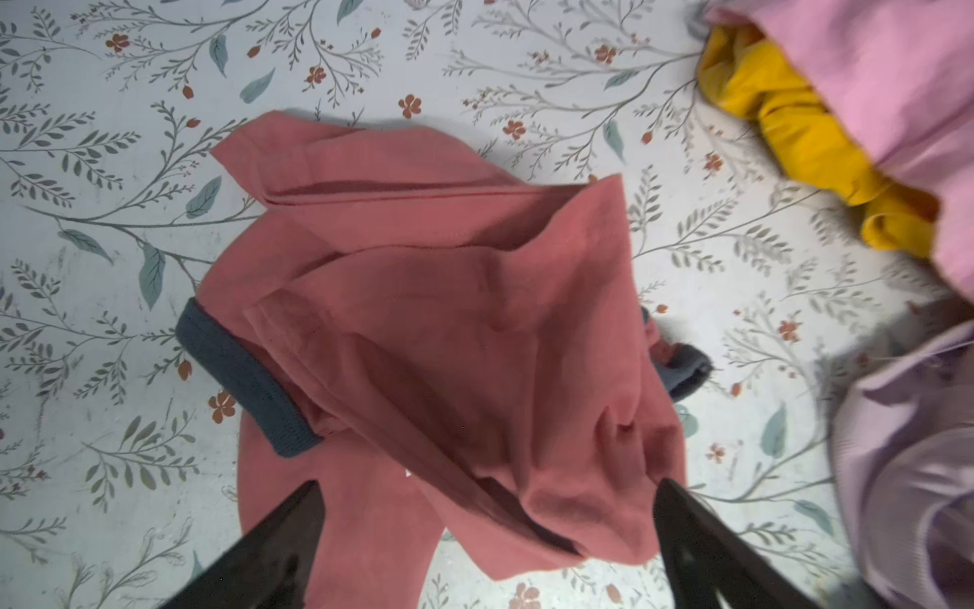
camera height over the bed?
8.2 in
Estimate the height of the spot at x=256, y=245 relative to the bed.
1.8 in
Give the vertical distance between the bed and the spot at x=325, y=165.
2.2 in
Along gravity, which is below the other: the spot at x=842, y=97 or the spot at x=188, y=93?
the spot at x=188, y=93
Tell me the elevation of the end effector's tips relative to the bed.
4.1 in
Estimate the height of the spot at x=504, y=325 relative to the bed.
2.1 in
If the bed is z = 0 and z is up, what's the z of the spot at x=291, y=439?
2.0 in
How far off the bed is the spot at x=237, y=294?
1.9 in
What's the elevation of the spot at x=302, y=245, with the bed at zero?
1.7 in
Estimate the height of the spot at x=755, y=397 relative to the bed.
0.0 in
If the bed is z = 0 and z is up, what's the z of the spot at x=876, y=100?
1.9 in
